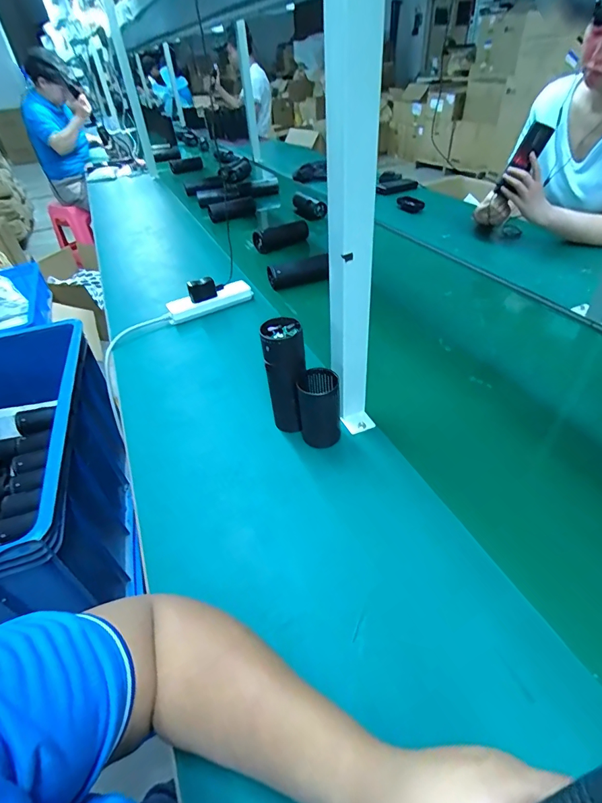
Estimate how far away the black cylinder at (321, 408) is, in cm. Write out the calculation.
Opposite edges: (317, 367), (319, 449)
Actual size ≈ 11.1 cm
Size in the image = √((319 - 317)² + (449 - 367)²) = 82 px
Focal length ≈ 400 px
Distance from the camera = focal length · actual size / size in the image = 400 · 11.1 / 82 = 54.1 cm
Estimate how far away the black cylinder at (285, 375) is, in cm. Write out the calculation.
Opposite edges: (278, 317), (297, 432)
Actual size ≈ 16.1 cm
Size in the image = √((297 - 278)² + (432 - 317)²) = 117 px
Distance from the camera = focal length · actual size / size in the image = 400 · 16.1 / 117 = 55.0 cm
